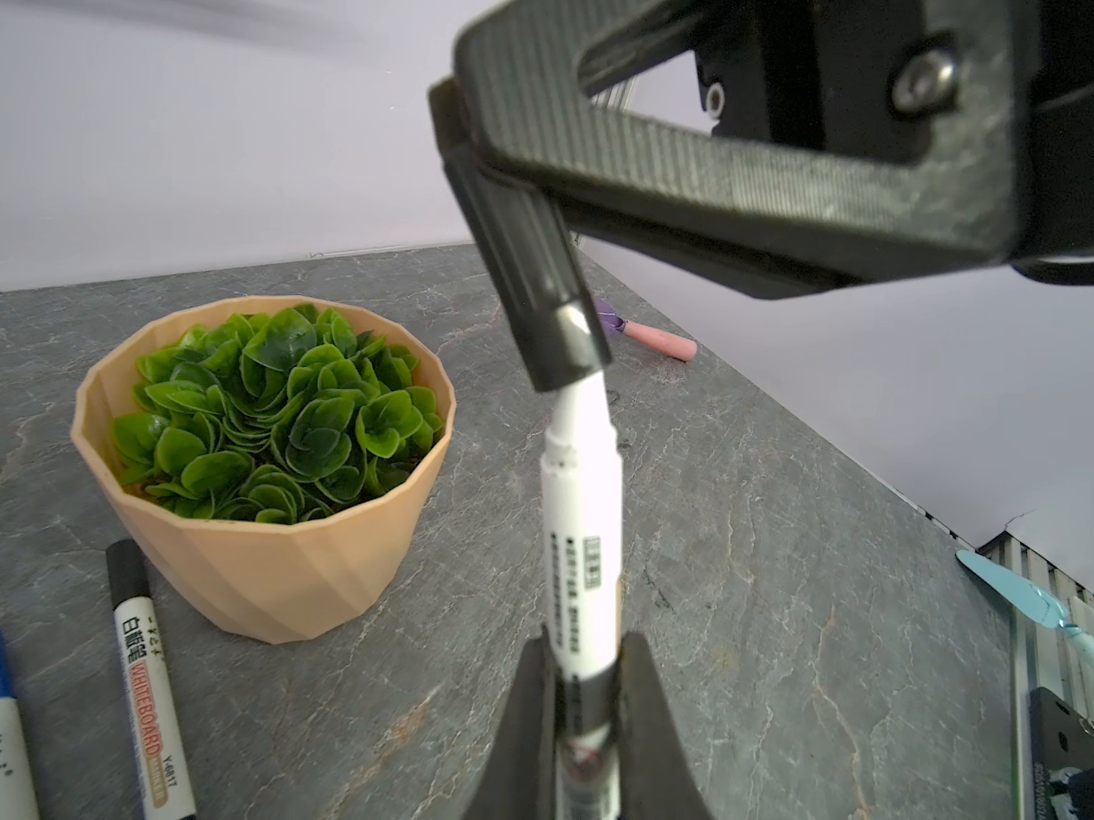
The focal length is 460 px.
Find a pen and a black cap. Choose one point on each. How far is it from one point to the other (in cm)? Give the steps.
Pen: pixel (158, 744), depth: about 18.9 cm
Black cap: pixel (126, 565), depth: about 23.3 cm
Gap across the image: about 7.8 cm
Depth gap = 23.3 - 18.9 = 4.4 cm
Total distance = sqrt(gap across the image^2 + depth gap^2) = sqrt(7.8^2 + 4.4^2) = 9.0 cm
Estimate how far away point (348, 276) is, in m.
0.48
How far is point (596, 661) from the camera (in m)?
0.07
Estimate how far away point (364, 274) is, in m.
0.49
